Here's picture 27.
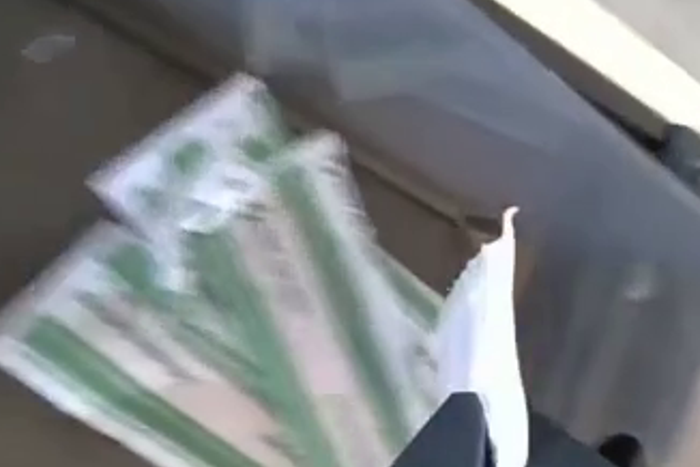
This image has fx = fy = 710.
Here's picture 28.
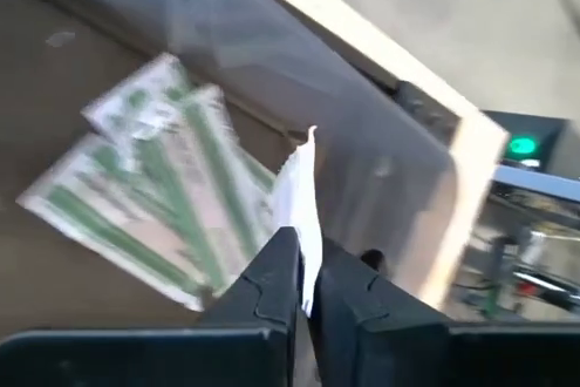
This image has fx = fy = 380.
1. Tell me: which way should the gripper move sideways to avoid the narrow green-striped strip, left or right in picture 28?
right
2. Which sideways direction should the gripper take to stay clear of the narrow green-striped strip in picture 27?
right
